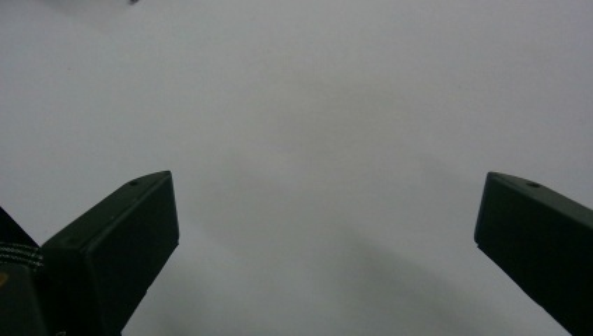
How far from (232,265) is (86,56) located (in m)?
0.19

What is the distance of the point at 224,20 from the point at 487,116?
18.7cm

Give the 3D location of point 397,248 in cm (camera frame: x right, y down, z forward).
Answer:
(4.8, 3.8, 14.4)

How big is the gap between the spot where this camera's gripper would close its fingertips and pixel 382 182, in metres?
0.06

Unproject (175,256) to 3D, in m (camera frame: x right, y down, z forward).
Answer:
(-0.060, 0.045, 0.152)

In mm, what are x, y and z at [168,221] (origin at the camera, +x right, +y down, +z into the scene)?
(-36, 15, 85)

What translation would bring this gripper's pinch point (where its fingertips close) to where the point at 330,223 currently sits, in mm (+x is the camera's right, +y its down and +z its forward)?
(9, 21, 40)

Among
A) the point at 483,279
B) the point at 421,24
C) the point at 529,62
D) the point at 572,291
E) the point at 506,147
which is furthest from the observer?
the point at 421,24

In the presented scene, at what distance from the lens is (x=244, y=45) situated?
21.0 centimetres

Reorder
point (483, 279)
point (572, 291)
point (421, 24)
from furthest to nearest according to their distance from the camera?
point (421, 24), point (483, 279), point (572, 291)

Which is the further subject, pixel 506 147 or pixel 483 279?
pixel 506 147

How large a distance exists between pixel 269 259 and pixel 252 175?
46 mm

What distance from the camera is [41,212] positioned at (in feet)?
0.56

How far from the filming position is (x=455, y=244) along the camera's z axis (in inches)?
5.60

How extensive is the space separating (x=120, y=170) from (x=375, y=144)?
14.7 centimetres

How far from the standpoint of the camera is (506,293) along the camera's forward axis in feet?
0.43

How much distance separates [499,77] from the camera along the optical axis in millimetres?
178

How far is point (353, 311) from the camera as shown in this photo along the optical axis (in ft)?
0.44

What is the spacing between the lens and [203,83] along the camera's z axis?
0.20m

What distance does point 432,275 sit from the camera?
0.14m

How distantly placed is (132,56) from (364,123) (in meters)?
0.17

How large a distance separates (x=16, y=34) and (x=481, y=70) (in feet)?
1.12

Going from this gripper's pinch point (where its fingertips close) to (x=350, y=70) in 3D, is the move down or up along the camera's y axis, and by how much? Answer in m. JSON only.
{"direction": "up", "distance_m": 0.068}

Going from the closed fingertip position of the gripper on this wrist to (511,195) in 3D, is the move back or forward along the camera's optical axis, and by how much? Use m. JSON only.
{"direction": "back", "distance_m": 0.031}

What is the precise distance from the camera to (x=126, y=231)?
0.07m

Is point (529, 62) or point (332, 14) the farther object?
point (332, 14)
